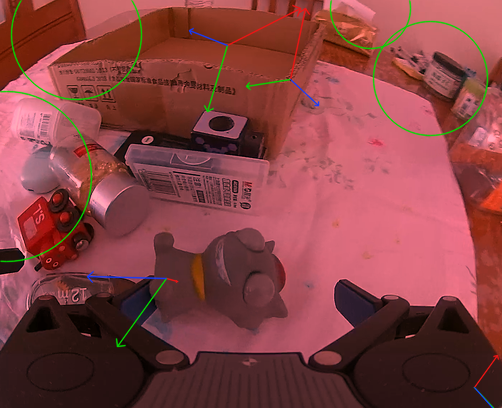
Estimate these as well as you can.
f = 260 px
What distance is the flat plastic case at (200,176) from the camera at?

15.5cm

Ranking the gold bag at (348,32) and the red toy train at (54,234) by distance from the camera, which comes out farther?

the gold bag

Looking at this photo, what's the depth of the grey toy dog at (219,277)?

12.1cm

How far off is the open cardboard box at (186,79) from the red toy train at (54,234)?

14.1cm

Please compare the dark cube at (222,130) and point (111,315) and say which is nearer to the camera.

point (111,315)

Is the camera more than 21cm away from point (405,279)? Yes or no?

no

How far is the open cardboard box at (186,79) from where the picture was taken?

17.6cm

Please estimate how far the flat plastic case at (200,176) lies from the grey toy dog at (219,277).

6.2cm

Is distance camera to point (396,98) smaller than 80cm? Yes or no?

yes

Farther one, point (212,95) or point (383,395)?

point (212,95)

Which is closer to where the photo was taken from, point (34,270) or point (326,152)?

point (34,270)

